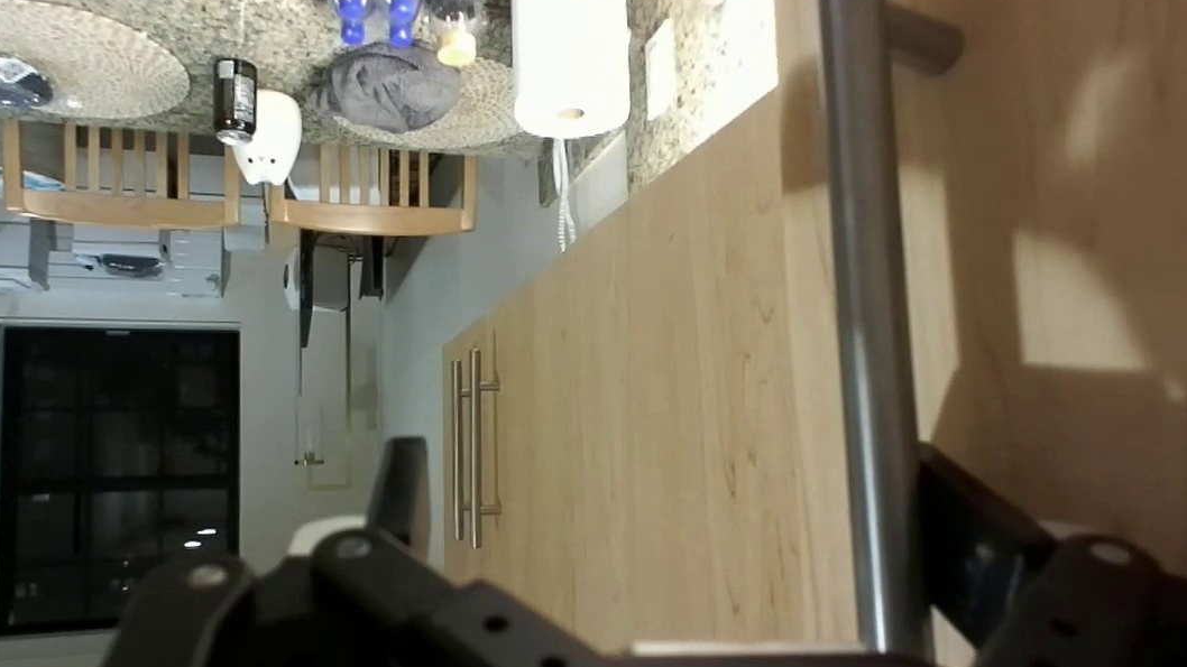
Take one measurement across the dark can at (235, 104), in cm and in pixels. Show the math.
True size ≈ 12.9 cm
Opposite edges: (235, 58), (235, 144)
Size in the image = 144 - 58 = 86 px
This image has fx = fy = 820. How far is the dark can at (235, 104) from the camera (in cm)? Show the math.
Distance = focal length · true size / size in the image = 820 · 12.9 / 86 = 123.0 cm
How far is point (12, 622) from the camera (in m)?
4.447
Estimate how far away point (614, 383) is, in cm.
55.2
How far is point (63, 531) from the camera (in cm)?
454.3
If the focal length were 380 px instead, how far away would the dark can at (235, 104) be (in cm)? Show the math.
Distance = focal length · true size / size in the image = 380 · 12.9 / 86 = 57.0 cm
